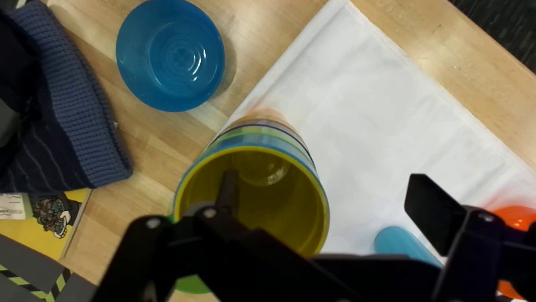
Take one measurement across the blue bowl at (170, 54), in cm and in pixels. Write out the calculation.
True size ≈ 12.2 cm
Edges: (116, 55), (224, 55)
Size in pixels = 224 − 116 = 108 px
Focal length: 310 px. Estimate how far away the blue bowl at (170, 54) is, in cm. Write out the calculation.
Distance from the camera = focal length × true size ÷ size in pixels = 310 × 12.2 ÷ 108 = 35.0 cm
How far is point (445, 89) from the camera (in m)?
0.379
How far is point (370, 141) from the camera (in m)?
0.397
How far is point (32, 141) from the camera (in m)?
0.385
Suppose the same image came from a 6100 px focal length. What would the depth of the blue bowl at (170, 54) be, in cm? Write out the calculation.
Distance from the camera = focal length × true size ÷ size in pixels = 6100 × 12.2 ÷ 108 = 689.1 cm
